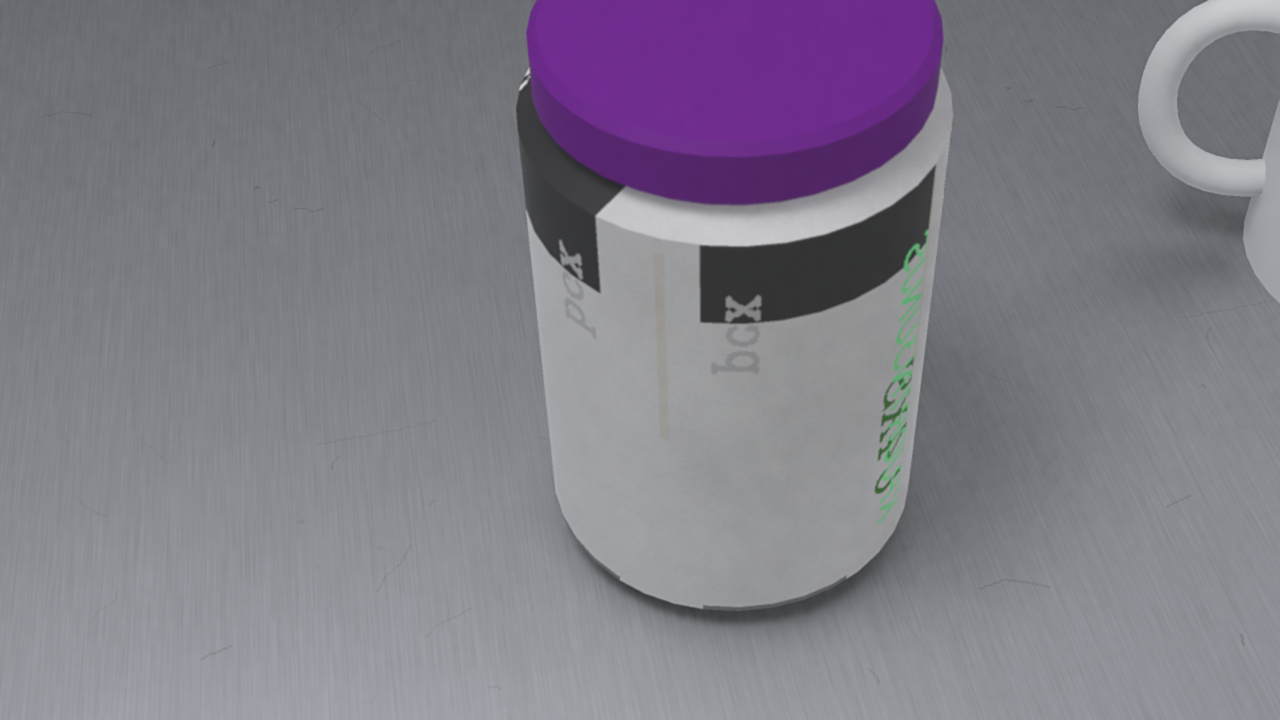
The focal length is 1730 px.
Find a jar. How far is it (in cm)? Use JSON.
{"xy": [733, 280], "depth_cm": 32.3}
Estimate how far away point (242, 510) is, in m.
0.430
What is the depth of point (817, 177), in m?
0.312
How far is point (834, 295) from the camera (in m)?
0.331
